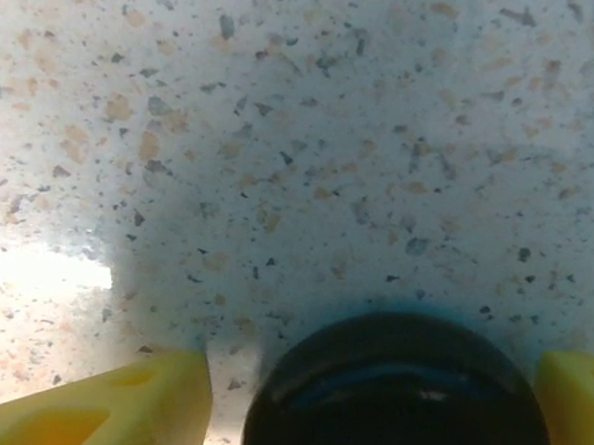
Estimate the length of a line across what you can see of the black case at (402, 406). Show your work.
Real size ≈ 4.4 cm
Endpoints: (251, 406), (537, 406)
Size in pixels = 537 − 251 = 286 px
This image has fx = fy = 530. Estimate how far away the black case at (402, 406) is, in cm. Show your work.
Depth = focal length × real size ÷ size in pixels = 530 × 4.4 ÷ 286 = 8.2 cm
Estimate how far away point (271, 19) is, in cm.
7.6
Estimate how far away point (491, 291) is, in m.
0.090
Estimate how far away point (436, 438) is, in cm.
7.6
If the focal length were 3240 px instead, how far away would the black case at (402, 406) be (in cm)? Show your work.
Depth = focal length × real size ÷ size in pixels = 3240 × 4.4 ÷ 286 = 49.8 cm
